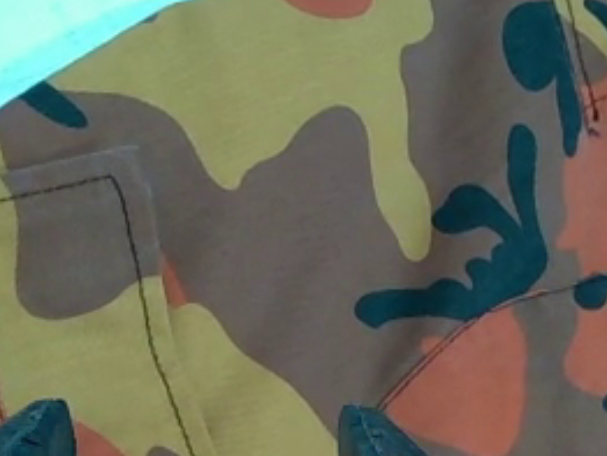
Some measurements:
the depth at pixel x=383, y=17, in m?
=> 0.325 meters
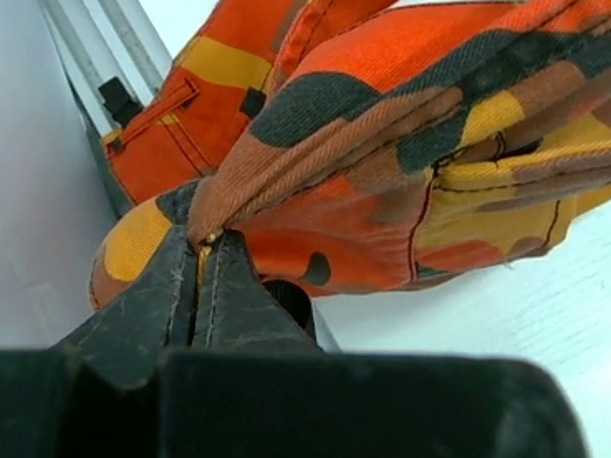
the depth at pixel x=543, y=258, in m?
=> 0.338 meters
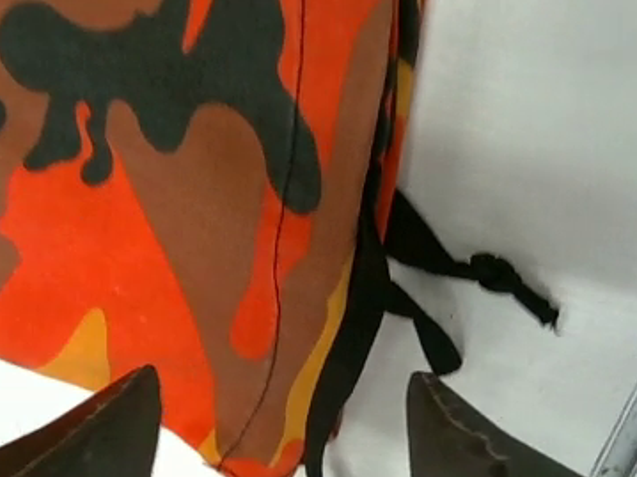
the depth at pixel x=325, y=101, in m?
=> 0.191 meters
